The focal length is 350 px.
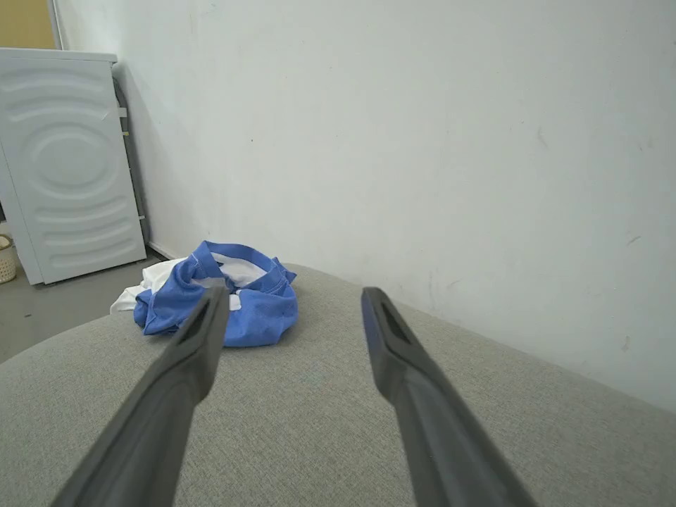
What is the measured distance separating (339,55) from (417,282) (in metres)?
0.41

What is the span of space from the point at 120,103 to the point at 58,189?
1.409 ft

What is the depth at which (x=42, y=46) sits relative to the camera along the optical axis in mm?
1649

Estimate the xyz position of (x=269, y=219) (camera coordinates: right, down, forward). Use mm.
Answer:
(-177, -87, 876)

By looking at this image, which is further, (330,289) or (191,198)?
(191,198)

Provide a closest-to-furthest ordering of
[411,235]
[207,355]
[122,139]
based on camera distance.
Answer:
[207,355]
[411,235]
[122,139]

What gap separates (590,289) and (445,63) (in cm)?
34.3

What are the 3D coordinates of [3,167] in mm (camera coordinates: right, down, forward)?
(-1160, -302, 1053)

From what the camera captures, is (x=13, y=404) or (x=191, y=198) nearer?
(x=13, y=404)

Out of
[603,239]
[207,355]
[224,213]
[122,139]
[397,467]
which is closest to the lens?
[207,355]

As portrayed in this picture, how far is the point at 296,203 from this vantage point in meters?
0.79

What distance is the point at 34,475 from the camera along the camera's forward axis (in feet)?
0.79

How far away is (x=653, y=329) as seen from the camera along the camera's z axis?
415mm

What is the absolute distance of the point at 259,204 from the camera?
89.0 cm

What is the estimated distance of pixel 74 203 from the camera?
1.25 m

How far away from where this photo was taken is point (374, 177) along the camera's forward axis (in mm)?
623

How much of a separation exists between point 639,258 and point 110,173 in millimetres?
1592

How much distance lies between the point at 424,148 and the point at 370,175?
0.373ft

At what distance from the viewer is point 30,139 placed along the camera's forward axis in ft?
3.57

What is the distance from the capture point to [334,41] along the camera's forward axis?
601 mm

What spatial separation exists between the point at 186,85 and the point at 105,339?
0.86 meters

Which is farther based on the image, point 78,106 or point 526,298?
point 78,106

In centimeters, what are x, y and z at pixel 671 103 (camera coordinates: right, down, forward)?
(32.0, -14.4, 35.5)
